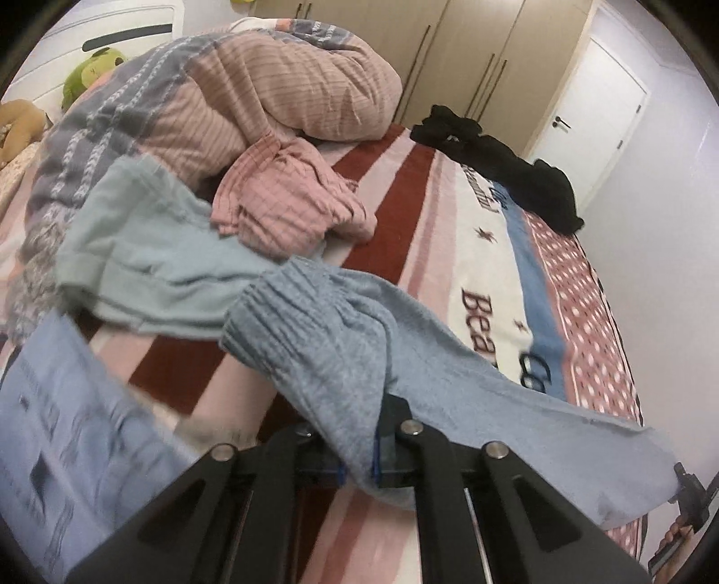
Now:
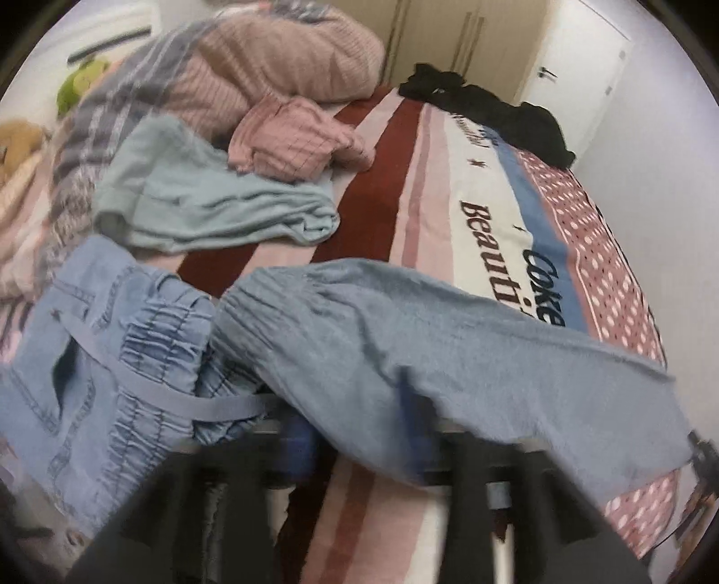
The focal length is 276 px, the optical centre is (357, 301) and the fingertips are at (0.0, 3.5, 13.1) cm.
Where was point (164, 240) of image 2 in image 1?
[133, 317]
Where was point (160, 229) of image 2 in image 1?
[128, 304]
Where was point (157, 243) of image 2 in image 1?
[124, 319]
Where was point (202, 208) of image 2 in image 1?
[175, 284]
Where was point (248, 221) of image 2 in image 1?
[221, 312]
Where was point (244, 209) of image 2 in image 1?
[218, 295]
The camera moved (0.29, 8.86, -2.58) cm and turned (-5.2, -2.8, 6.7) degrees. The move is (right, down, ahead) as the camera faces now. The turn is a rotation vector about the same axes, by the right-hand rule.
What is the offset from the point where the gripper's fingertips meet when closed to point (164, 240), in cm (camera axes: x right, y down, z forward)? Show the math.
Match in image 1: (133, 317)
Lens distortion: too large to triangulate
Depth ≈ 24.4 cm
Right of the camera ≈ -21.3 cm
Down from the camera ≈ -6.7 cm
From the fingertips = (right, down, depth) − fingertips = (-21.3, -6.7, 24.4) − (0.0, 3.5, 13.1) = (-21.3, -10.2, 11.3) cm
Between the fingers? no
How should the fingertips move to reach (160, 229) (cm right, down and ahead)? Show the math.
Match in image 1: (128, 304)
Lens distortion: too large to triangulate
Depth ≈ 24.0 cm
Right of the camera ≈ -21.8 cm
Down from the camera ≈ -7.9 cm
From the fingertips = (right, down, depth) − fingertips = (-21.8, -7.9, 24.0) − (0.0, 3.5, 13.1) = (-21.8, -11.4, 10.9) cm
Between the fingers? no
